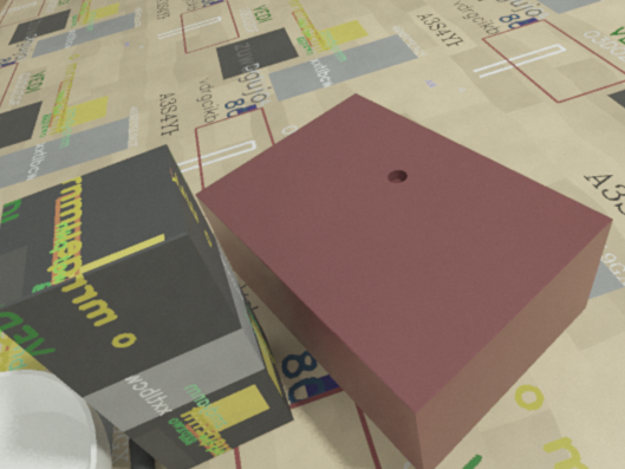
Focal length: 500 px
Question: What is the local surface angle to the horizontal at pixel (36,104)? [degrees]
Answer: 0

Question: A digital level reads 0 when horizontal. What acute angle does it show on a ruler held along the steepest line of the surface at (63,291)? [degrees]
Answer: 89

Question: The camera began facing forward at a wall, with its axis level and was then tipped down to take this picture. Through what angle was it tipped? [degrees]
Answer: 47

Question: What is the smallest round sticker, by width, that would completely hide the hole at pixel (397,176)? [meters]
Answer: 0.01

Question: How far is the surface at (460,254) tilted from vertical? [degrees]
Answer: 90

